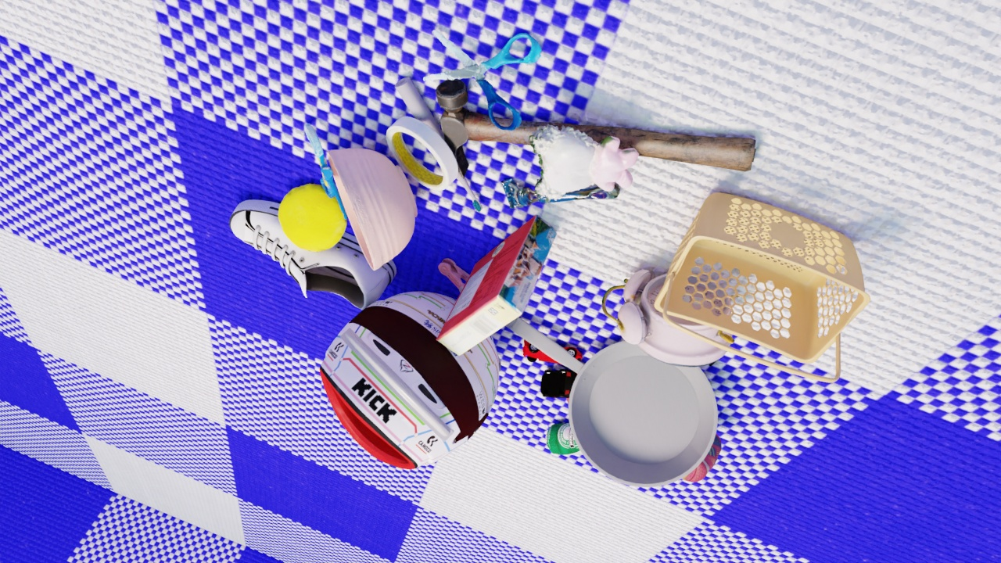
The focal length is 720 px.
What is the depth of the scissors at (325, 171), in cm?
89.2
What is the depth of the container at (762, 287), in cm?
74.6
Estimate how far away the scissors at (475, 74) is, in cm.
72.6
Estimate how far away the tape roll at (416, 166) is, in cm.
82.8
